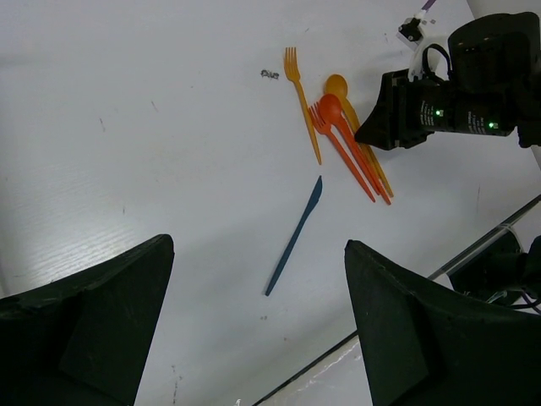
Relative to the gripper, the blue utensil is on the right.
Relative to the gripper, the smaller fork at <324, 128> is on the right.
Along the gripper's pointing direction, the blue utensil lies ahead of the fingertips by 237 millimetres.
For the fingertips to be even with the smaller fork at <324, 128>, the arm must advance 324 millimetres.
